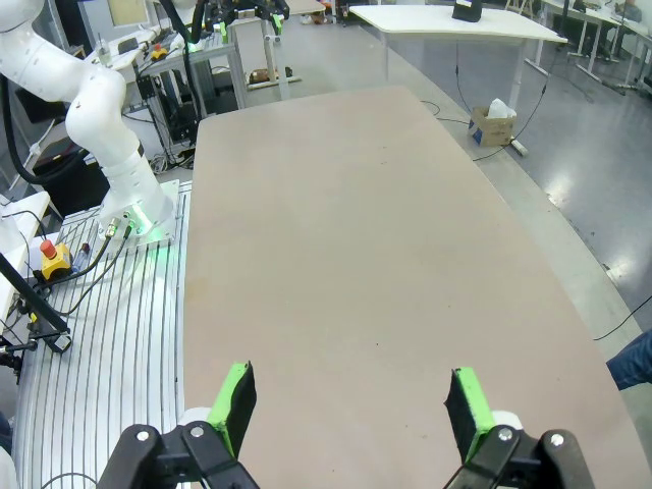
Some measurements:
The surface at (226, 213) appears at a camera distance of twenty-seven inches.
From the lens, the surface at (577, 339) is about eighteen inches away.
The scene depth at the surface at (412, 439) is sixteen inches.
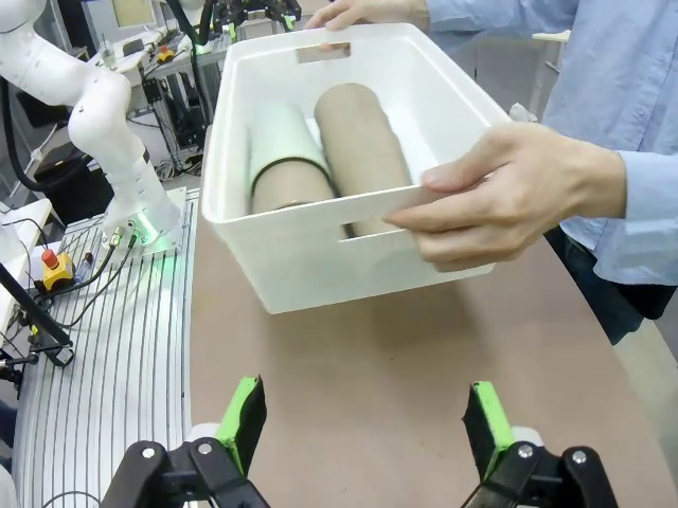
The surface at (496, 54) appears at a camera distance of one hundred forty-one inches.
From the lens, the surface at (571, 55) is about eighteen inches away.
The scene depth at the surface at (146, 403) is twenty-four inches.
